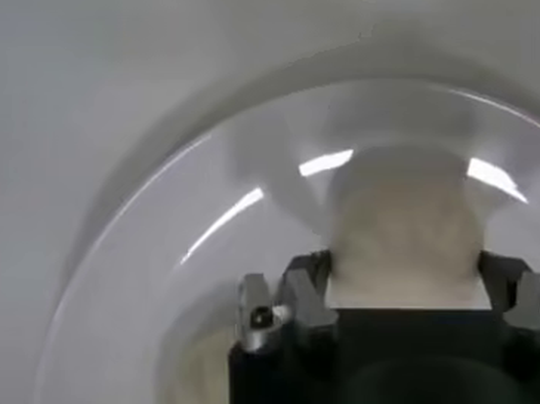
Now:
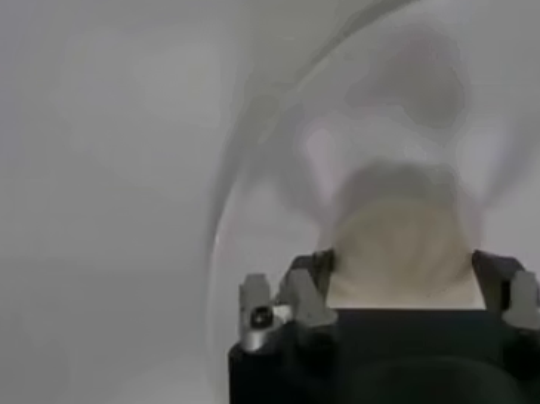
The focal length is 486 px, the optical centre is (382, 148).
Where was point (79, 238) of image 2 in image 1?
out of view
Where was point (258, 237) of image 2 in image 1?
[93, 379]
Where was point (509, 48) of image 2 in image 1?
[348, 144]
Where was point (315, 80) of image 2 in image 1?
[134, 209]
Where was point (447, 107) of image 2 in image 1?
[291, 212]
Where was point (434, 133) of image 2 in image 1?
[281, 241]
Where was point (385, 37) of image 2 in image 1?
[206, 154]
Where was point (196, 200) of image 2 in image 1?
[34, 342]
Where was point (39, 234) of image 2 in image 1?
out of view
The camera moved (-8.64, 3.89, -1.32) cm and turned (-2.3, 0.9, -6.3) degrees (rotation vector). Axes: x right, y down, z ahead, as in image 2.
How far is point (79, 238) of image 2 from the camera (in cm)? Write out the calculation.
Same point in image 1: out of view, so can't triangulate
Depth by eye ~ 23.9 cm
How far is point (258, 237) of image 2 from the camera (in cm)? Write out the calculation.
Same point in image 1: (93, 379)
Lens distortion: small
Corrected for the turn = (93, 379) rotated by (2.3, -0.9, 6.3) degrees = (65, 325)
Parallax in x = 65 - 258 = -193 px
Pixels from centre = 65 - 382 = -317 px
Depth = (focal length * move right - pixels from centre * move ahead) / parallax = (486 * (-8.64) - (-317) * (-1.32)) / (-193) = (-4199.04 - 418.44) / (-193) = -4617.48 / (-193) = 23.9 cm
